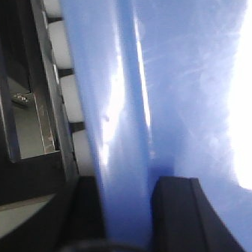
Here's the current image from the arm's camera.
Work out how far pixel 75,60 is from the camera's viewpoint.
A) 4.4 cm
B) 2.1 cm
C) 9.2 cm
D) 1.0 cm
C
Tell me the distance from the viewpoint to the blue tray at 233,73.
A) 12.9 cm
B) 7.9 cm
A
How much more distant than pixel 127,52 is pixel 49,190?
A) 5.4 cm
B) 9.1 cm
C) 15.5 cm
D) 26.3 cm
C
In terms of depth, which comes first from the camera: pixel 143,214 or pixel 147,47?
A) pixel 147,47
B) pixel 143,214
B
Checking: how far is pixel 136,102 from my camera right now?
A) 3.3 cm
B) 6.5 cm
C) 12.7 cm
C
